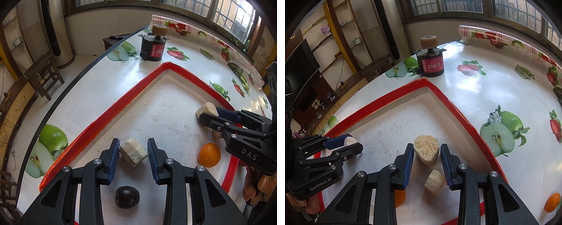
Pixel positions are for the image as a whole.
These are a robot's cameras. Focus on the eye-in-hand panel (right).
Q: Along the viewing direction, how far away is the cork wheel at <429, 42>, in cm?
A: 16.7 cm
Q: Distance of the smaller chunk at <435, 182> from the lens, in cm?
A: 9.2 cm
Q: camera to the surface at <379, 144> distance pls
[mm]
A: 152 mm
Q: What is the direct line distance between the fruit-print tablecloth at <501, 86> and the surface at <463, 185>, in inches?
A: 8.4 in
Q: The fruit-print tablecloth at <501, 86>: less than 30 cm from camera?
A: yes
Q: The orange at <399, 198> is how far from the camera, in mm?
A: 86 mm
